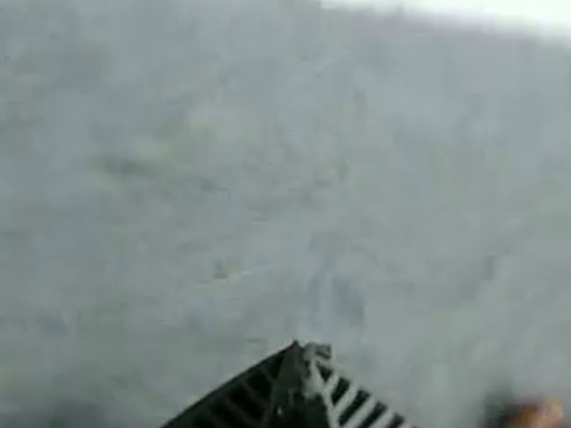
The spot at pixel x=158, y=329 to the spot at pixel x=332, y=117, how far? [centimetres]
14.3 cm.

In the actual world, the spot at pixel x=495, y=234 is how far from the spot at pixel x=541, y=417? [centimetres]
9.6 cm.

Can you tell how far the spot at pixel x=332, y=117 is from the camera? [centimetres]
34.7 cm.

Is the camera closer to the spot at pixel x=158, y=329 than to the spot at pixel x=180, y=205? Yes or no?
Yes.

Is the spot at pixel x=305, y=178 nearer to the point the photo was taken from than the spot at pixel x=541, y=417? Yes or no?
No.

